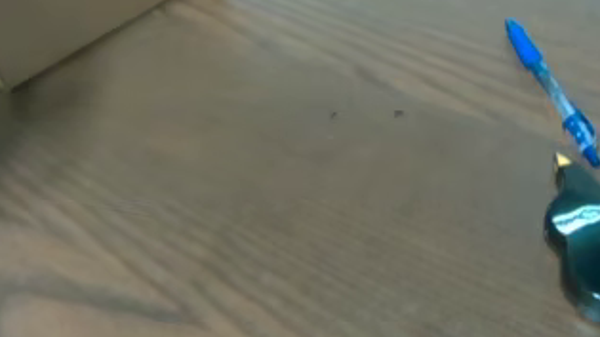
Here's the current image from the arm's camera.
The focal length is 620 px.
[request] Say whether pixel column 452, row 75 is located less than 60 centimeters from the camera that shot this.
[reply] Yes
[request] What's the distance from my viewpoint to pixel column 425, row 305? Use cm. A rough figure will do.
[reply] 26
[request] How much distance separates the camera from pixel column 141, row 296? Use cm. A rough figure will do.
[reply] 29
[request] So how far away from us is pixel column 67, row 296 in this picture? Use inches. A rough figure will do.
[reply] 12
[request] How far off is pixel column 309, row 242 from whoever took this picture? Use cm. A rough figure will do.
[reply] 30
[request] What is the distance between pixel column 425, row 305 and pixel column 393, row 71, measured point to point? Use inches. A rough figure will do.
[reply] 7
